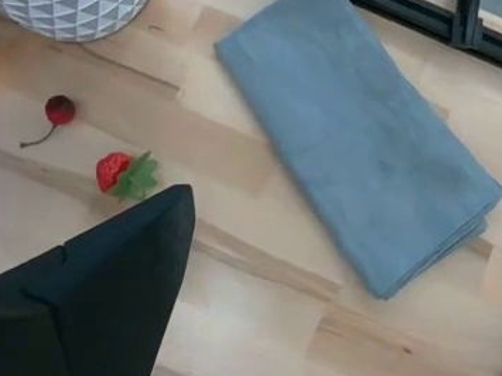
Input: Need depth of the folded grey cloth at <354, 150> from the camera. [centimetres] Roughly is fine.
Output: Roughly 36 cm
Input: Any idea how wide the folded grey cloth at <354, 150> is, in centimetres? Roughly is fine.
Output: Roughly 12 cm
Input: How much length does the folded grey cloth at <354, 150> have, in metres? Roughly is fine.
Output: Roughly 0.24 m
